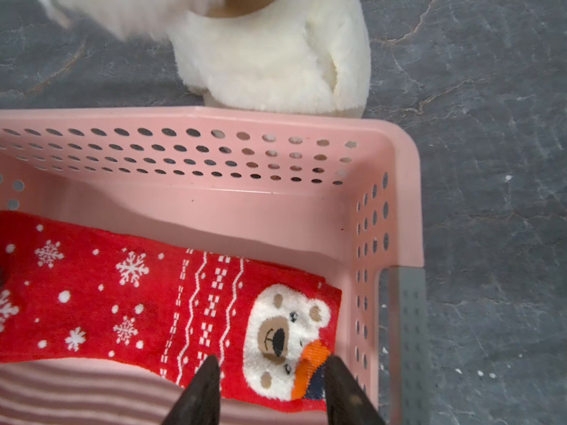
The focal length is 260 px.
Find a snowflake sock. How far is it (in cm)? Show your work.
Pixel: (130, 299)
Endpoints: (1, 288), (333, 340)
Size in pixels = √((333 - 1)² + (340 - 288)²) = 336 px
Actual size ≈ 21.9 cm
Depth = focal length × actual size / size in pixels = 260 × 21.9 / 336 = 16.9 cm
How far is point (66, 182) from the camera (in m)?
0.225
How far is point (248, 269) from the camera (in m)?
0.176
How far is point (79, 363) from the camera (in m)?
0.194
